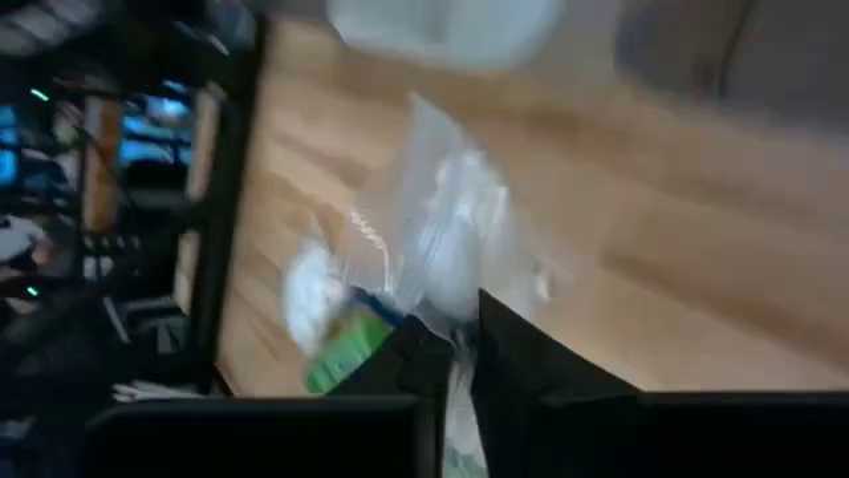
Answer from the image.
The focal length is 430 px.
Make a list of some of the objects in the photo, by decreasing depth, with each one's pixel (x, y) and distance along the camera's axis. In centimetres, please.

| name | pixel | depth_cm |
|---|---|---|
| white plastic bag | [312, 294] | 35.1 |
| green plastic package | [361, 332] | 30.3 |
| white plastic container | [475, 35] | 26.0 |

